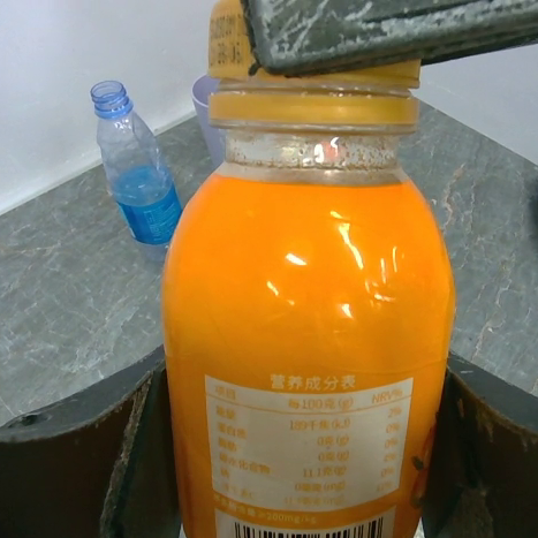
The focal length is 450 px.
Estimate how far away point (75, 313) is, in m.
0.51
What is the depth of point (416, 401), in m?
0.09
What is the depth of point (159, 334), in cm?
49.8
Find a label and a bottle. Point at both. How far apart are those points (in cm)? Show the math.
Label: pixel (288, 452), depth ≈ 7.9 cm
Bottle: pixel (137, 173), depth ≈ 44.1 cm
Offset across the image ≈ 21.3 cm
Depth offset = 44.1 - 7.9 = 36.2 cm
Total distance = √(offset across the image² + depth offset²) = √(21.3² + 36.2²) = 42.0 cm
